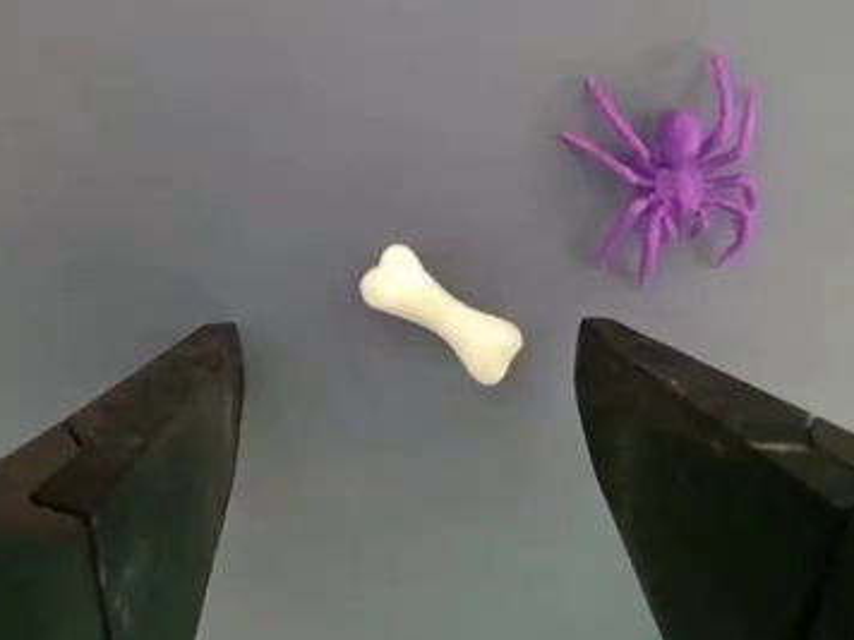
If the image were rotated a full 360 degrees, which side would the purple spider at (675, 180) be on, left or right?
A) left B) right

B)

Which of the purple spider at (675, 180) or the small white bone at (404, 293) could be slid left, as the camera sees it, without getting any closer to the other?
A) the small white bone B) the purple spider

A)

